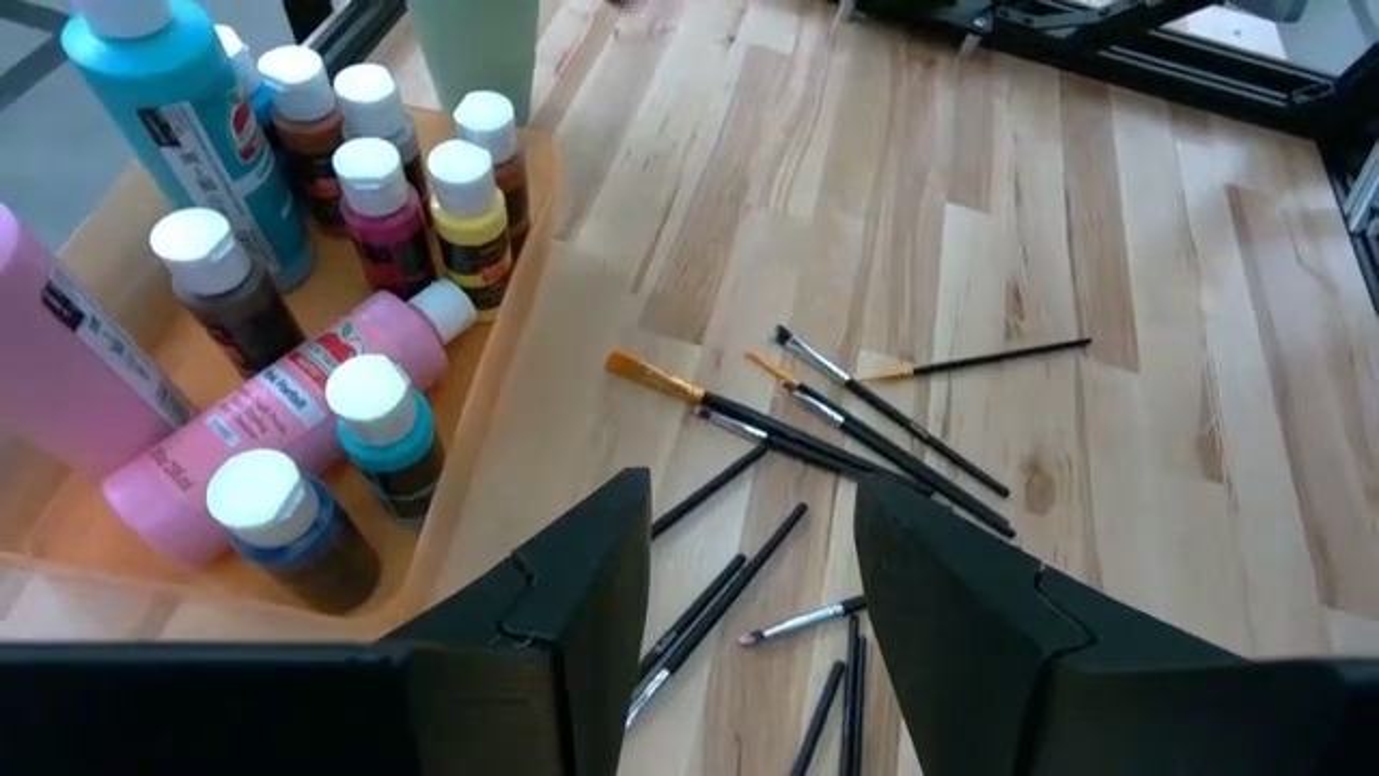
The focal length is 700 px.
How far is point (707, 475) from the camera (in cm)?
35.3
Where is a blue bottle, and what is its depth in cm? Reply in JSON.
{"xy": [141, 44], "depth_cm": 25.2}
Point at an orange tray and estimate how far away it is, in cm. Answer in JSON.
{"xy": [65, 531], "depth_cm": 29.4}
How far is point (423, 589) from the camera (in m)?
0.284
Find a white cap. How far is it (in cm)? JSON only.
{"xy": [261, 496], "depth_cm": 21.6}
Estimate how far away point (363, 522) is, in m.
0.313
